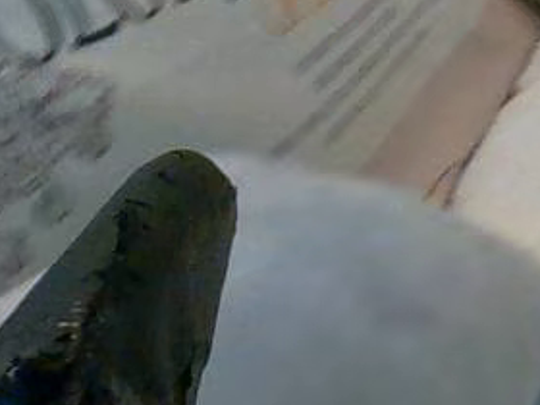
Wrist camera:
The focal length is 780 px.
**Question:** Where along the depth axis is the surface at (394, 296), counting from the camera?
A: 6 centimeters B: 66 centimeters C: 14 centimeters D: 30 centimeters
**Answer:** D

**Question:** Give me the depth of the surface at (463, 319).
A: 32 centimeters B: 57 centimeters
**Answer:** A

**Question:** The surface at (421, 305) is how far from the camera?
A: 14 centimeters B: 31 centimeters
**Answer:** B

